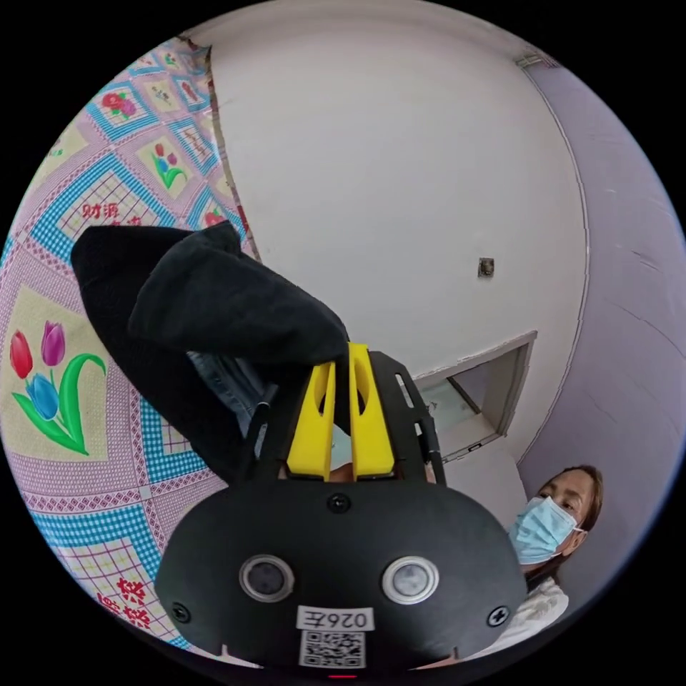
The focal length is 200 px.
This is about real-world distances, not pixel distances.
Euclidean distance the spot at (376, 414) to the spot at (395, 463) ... 2.2 cm.
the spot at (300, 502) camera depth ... 4.5 cm.
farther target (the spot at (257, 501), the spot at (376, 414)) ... The spot at (376, 414).
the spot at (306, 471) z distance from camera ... 6.1 cm.
